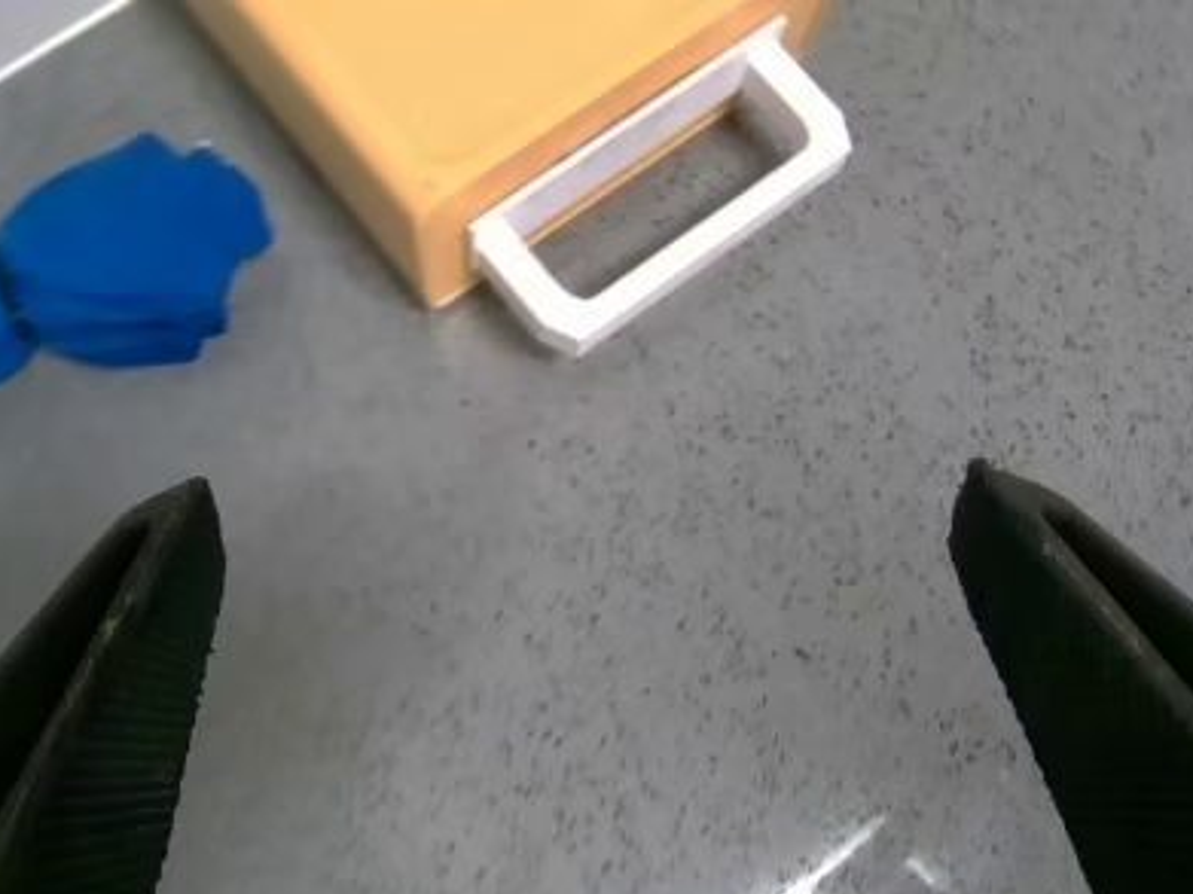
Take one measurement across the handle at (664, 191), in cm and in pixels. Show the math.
Physical span ≈ 6.1 cm
Edge pixels: (616, 124), (712, 258)
Span in pixels = √((712 − 616)² + (258 − 124)²) = 165 px
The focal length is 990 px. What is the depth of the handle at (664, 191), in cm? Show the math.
Depth = focal length × physical span / span in pixels = 990 × 6.1 / 165 = 36.6 cm
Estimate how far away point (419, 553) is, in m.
0.38
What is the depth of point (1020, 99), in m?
0.43
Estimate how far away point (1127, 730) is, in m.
0.09
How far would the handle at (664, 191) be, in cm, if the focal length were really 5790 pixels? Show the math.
Depth = focal length × physical span / span in pixels = 5790 × 6.1 / 165 = 214.1 cm
